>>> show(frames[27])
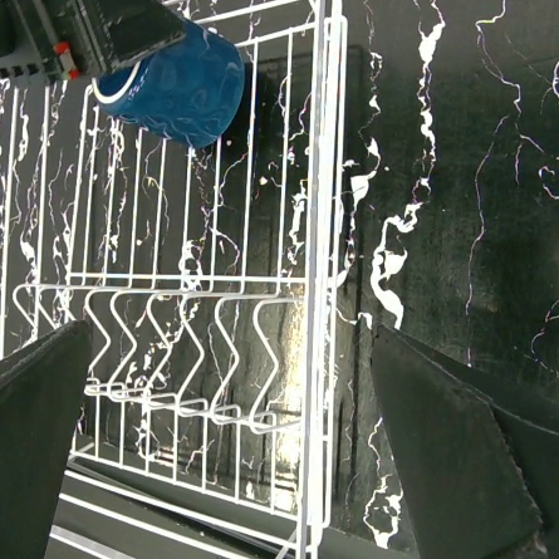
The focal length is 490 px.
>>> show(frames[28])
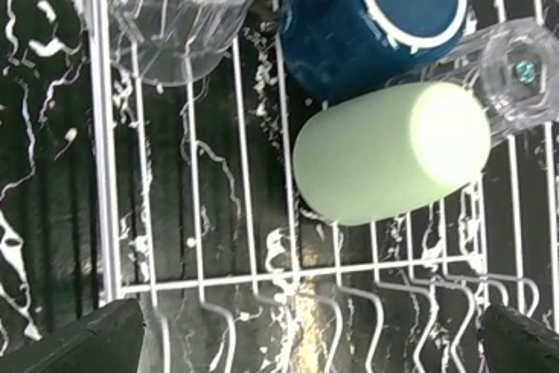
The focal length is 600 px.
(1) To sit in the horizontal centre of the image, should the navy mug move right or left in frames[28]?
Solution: Left.
